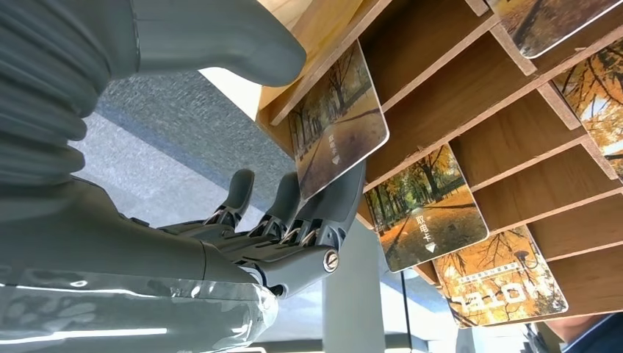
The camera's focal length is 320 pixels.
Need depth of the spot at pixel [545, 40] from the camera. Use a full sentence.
The spot at pixel [545, 40] is at a depth of 8.1 cm.

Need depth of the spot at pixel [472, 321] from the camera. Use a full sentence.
The spot at pixel [472, 321] is at a depth of 15.5 cm.

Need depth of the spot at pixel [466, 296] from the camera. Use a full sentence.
The spot at pixel [466, 296] is at a depth of 15.9 cm.

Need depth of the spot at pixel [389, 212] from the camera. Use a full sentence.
The spot at pixel [389, 212] is at a depth of 15.4 cm.

